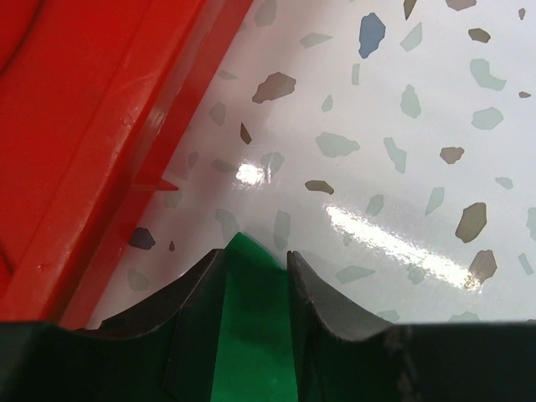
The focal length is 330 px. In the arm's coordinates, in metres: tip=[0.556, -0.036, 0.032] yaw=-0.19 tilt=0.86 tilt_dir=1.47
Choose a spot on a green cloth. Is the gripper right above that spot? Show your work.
Green cloth: at (255, 359)
Where the gripper would land: (258, 254)
Offset right in the picture ≈ -0.001 m
Offset up in the picture ≈ -0.053 m
Picture right, in the arm's axes = (cos(yaw), sin(yaw)) = (cos(-0.19), sin(-0.19)) = (0.982, -0.189)
Picture up, in the arm's axes = (-sin(yaw), cos(yaw)) = (0.189, 0.982)
Move = offset right × picture right + offset up × picture up = -0.001 × (0.982, -0.189) + (-0.053) × (0.189, 0.982) = (-0.011, -0.052) m
Goal = tip + move = (0.556, -0.036) + (-0.011, -0.052) = (0.545, -0.088) m
Distance to move = √((-0.011)² + (-0.052)²) = 0.053 m
Lined up (within 0.02 m)? 0.053 ≥ 0.02, so no
